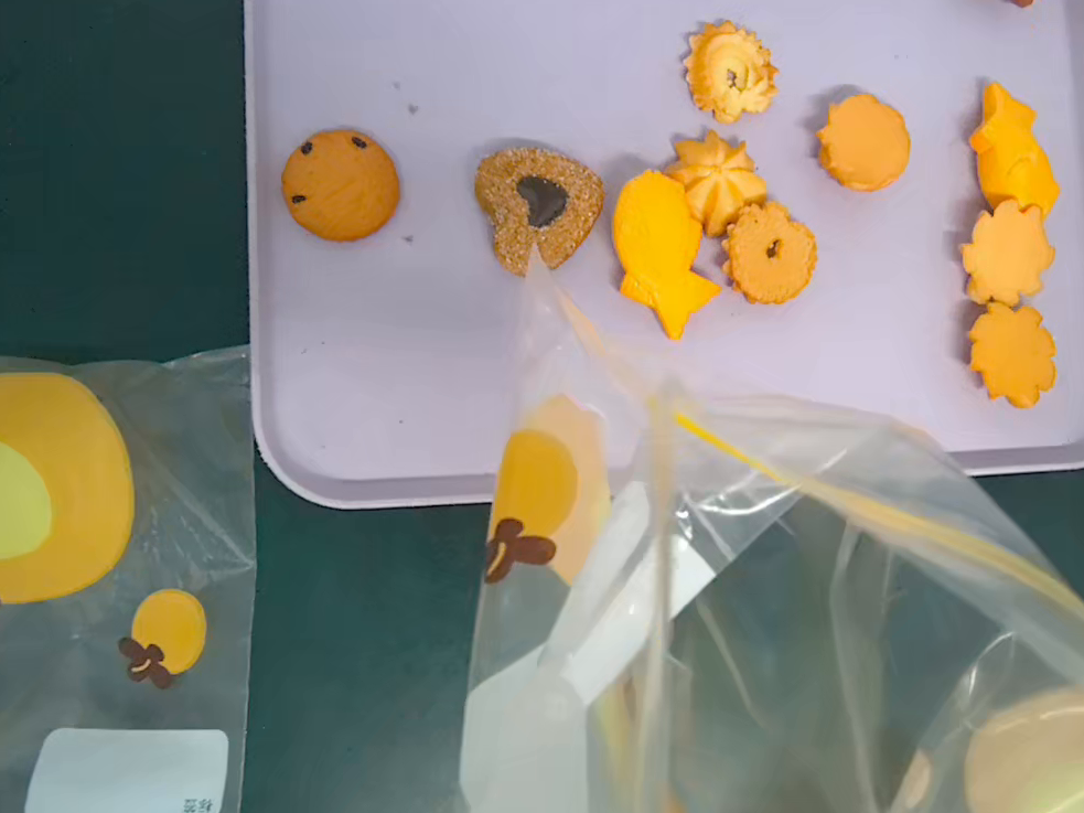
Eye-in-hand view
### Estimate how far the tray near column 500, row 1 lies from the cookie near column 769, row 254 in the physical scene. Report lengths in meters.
0.149 m

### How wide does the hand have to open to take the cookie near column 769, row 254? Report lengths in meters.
Around 0.040 m across.

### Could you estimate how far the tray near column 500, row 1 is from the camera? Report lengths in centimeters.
Close to 30.9 cm.

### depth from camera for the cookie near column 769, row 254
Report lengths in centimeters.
Maybe 32.0 cm.

